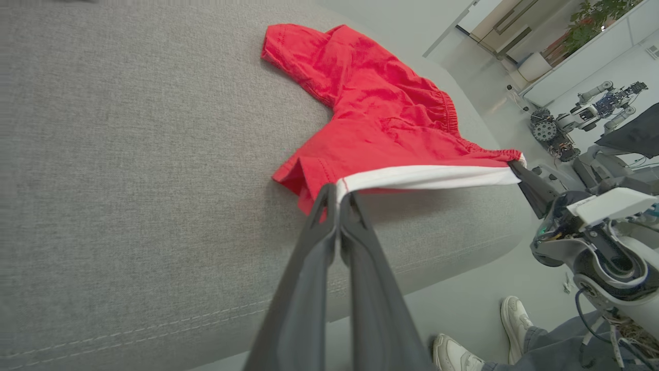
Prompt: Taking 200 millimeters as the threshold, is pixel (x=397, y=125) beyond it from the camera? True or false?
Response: True.

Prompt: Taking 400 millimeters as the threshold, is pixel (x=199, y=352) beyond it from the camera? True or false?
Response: False.

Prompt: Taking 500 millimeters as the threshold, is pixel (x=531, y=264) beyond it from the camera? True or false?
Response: True.

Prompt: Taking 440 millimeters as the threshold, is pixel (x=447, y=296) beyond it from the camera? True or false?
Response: True.

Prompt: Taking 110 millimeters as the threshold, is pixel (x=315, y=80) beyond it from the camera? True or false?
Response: True.

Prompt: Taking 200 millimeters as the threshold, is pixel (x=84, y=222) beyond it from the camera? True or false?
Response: False.

